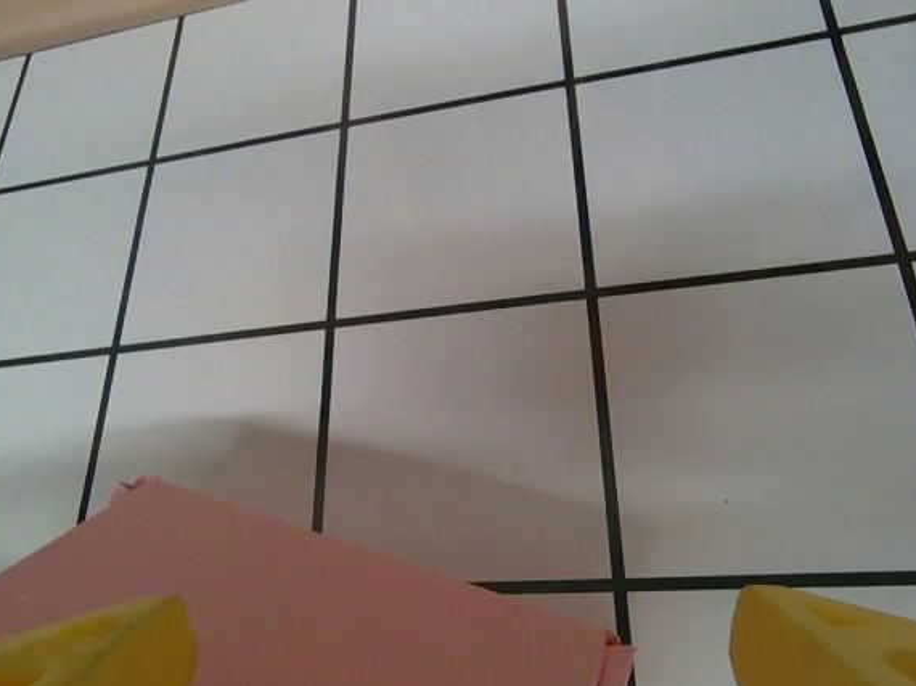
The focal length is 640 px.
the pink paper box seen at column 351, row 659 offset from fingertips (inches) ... left by 1.0 / down by 2.0 / forward by 1.5
